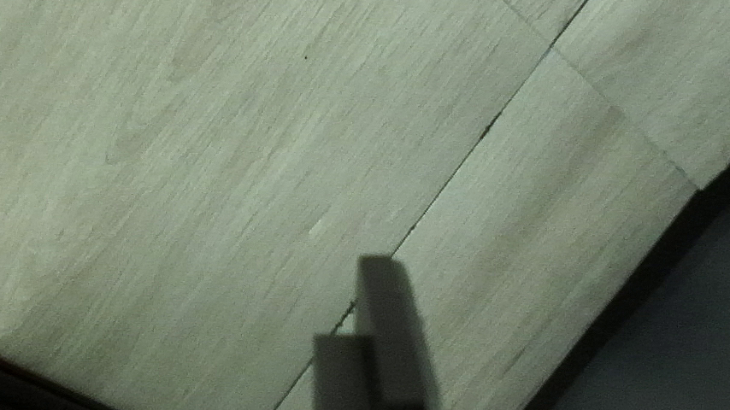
I want the one farther from the camera, the spot at (40, 325) or the spot at (660, 297).

spot at (660, 297)

Find the depth of the spot at (573, 244). Use inches. Just the number.

23.2

How far away from the viewer does the spot at (393, 53) sit (inches)? Just the number.

19.5

Guess how far the spot at (184, 13) is from the lens. Use inches. Just the number.

17.5

The spot at (184, 13) to the spot at (573, 244), how far (inches)? Just the number.

11.3

From this vantage point, how far off is the spot at (258, 217) (inches)? Just the number.

19.5

